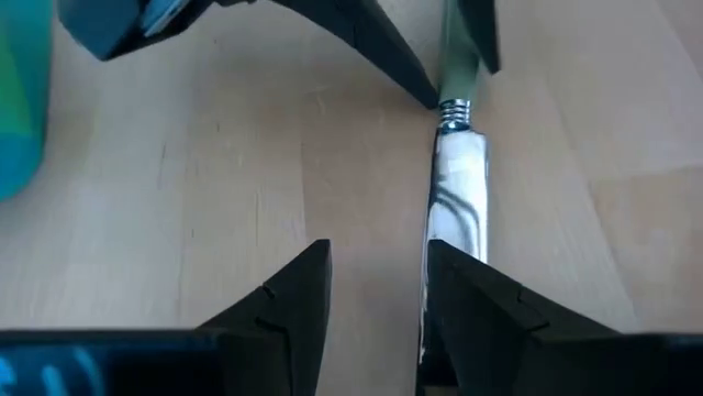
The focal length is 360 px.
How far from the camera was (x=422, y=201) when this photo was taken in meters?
0.10

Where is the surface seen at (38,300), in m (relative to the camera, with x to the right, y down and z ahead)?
(-0.100, 0.033, 0.113)

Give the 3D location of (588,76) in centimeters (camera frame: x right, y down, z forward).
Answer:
(7.1, -3.6, 10.5)

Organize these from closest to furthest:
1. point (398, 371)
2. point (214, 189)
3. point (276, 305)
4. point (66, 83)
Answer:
point (276, 305), point (398, 371), point (214, 189), point (66, 83)

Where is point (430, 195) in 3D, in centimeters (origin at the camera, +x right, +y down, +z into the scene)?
(2.4, -0.1, 10.5)

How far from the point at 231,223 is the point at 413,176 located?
57 mm

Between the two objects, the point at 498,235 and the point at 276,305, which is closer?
the point at 276,305

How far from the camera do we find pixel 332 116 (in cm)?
11.6

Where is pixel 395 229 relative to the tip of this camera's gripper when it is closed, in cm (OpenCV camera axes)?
(0.3, -1.0, -0.9)

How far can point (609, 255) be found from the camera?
89 mm

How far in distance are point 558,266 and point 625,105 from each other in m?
0.05

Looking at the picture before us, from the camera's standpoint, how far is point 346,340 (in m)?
0.09

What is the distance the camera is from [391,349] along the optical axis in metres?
0.09

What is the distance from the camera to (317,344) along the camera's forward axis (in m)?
0.09

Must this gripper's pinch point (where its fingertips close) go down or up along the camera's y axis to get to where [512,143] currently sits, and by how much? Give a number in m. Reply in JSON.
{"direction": "up", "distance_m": 0.034}

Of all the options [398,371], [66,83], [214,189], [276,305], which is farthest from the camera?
[66,83]

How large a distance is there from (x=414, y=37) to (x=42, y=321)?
6.10 inches

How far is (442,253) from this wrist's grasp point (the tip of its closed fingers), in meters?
0.02

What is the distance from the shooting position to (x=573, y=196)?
9.5 cm

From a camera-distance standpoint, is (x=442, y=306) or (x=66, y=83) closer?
(x=442, y=306)

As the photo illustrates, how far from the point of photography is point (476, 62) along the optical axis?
0.380 ft

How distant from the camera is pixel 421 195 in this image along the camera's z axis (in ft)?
0.34

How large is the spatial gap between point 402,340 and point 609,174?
0.233 ft

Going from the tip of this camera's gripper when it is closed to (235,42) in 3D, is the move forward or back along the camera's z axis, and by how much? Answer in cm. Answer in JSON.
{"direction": "forward", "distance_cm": 3.1}

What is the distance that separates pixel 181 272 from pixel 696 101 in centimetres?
15.7

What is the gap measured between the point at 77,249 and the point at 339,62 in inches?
4.25

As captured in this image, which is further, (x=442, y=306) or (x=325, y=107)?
(x=325, y=107)
